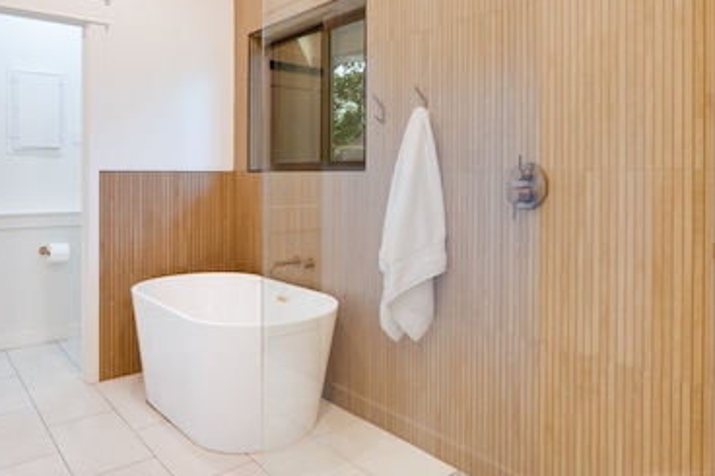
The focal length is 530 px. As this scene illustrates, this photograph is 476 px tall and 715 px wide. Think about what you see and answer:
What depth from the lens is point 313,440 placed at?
2.30 metres

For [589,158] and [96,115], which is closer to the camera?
[589,158]

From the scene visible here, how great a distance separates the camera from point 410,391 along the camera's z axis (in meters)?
2.28

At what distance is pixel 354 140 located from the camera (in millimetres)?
2274

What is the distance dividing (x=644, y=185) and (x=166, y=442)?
2172 mm

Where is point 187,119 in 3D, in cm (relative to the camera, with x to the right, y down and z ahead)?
(-104, -75, 329)

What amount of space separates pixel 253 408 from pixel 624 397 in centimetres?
144

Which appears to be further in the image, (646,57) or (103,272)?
(103,272)

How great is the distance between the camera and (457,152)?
6.48 ft

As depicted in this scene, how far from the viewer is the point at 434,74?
6.58ft

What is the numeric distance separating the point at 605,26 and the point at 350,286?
1.46 meters

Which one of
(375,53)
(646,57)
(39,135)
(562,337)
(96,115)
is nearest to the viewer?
(646,57)

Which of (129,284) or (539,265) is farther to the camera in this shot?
(129,284)

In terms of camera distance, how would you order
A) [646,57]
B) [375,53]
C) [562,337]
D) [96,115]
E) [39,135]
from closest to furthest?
[646,57]
[562,337]
[375,53]
[96,115]
[39,135]

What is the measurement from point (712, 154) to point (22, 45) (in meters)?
3.96

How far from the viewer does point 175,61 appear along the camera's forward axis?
319 cm

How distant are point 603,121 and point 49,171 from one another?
141 inches

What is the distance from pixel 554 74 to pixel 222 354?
5.47 ft

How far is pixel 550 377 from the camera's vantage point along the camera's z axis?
1773 millimetres

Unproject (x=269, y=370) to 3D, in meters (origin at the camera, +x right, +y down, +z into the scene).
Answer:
(-0.36, 0.53, 2.29)

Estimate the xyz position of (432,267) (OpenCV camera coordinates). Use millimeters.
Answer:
(288, 101, 2046)

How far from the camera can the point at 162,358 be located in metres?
2.60

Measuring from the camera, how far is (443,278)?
6.90 feet
